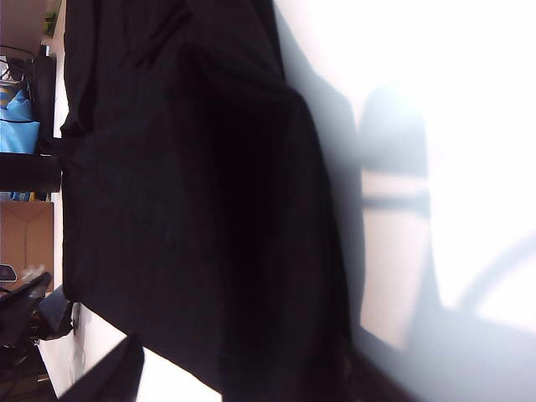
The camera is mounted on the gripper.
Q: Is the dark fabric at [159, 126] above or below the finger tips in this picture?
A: above
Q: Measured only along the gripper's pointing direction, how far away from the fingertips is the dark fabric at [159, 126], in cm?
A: 15.5 centimeters
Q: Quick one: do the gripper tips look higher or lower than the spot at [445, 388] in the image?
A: higher
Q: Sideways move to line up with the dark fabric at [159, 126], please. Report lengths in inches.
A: left 2.5 inches
